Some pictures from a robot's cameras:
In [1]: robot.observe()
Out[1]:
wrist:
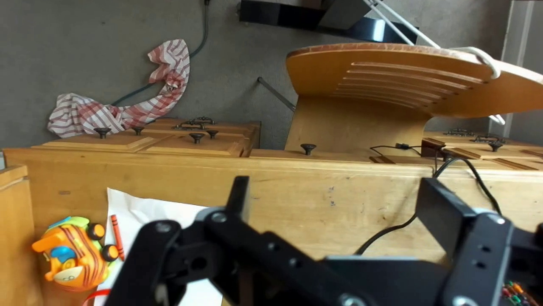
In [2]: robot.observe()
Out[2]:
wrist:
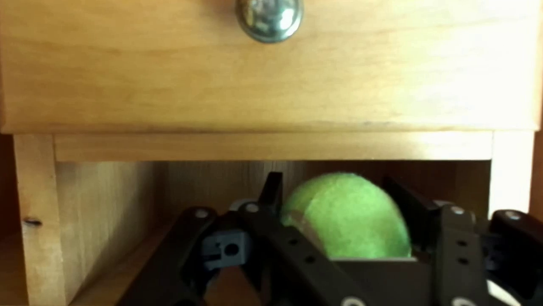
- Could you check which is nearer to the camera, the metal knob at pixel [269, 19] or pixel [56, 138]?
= metal knob at pixel [269, 19]
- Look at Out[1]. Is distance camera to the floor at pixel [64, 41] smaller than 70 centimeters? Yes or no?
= No
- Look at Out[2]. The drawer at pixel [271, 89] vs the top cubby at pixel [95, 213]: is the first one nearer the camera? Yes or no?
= Yes
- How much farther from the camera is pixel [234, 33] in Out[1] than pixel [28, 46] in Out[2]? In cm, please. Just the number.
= 104.4
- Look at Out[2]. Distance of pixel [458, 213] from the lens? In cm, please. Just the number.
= 11.9
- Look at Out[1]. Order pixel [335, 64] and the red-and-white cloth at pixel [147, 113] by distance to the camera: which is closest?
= pixel [335, 64]
